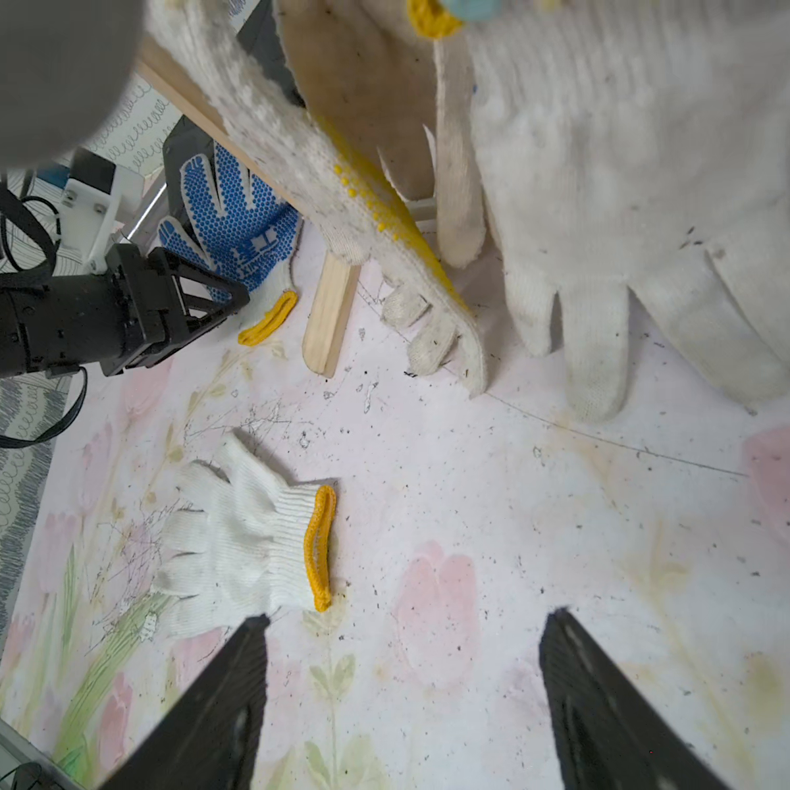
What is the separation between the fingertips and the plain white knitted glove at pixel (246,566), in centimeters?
25.5 cm
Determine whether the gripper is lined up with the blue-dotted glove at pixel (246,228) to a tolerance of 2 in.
Nope
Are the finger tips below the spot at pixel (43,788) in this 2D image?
Nope
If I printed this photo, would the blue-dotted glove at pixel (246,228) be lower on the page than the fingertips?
Nope
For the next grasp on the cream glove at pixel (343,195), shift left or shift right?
Left
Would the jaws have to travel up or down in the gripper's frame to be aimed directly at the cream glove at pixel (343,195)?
Up
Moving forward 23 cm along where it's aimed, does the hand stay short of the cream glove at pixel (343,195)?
Nope
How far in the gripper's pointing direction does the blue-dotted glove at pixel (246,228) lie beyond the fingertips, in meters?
0.348 m
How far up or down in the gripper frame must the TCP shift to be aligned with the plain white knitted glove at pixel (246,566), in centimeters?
Down 15.9 cm
